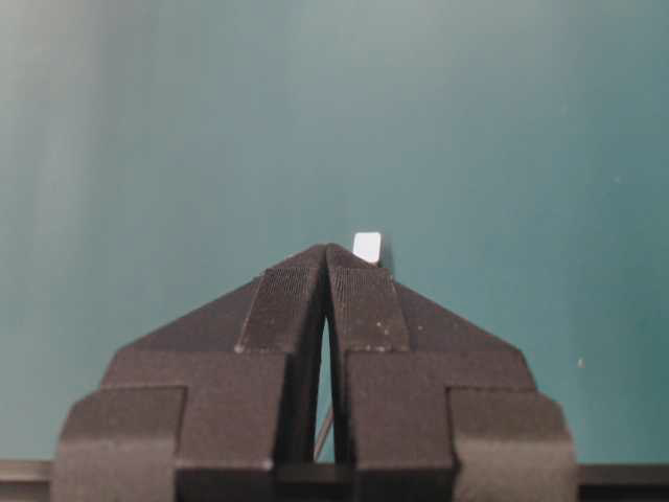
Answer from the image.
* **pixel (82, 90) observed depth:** 33.4 centimeters.
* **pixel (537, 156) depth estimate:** 32.2 centimeters.
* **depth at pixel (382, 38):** 34.4 centimeters.
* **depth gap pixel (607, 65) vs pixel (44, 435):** 4.9 centimeters.
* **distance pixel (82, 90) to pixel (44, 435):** 16.4 centimeters.
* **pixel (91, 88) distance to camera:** 33.4 centimeters.
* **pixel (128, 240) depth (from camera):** 31.1 centimeters.
